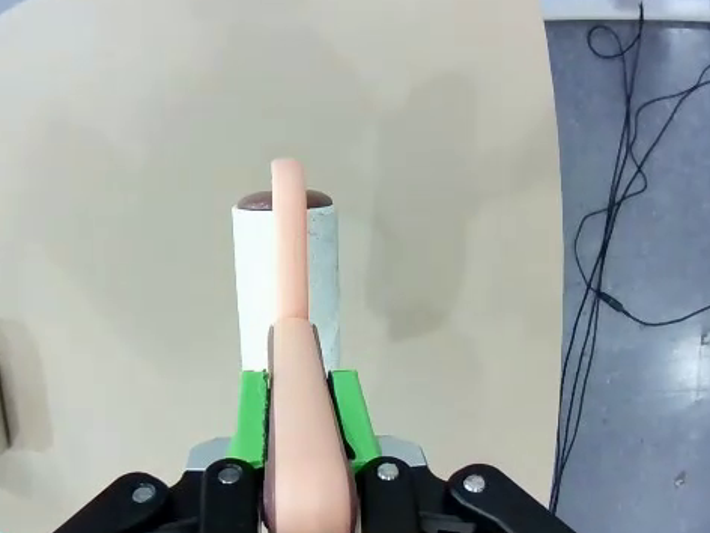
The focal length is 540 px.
- Depth estimate for the lint roller at (253, 294), please. (Unit: inches)
= 8.1
- Which lies at a shorter distance from the camera: the surface at (124, 172) or the surface at (506, 148)?
= surface at (506, 148)
- The surface at (21, 411) from the lint roller at (253, 294), distance? (Unit: inches)
= 16.2
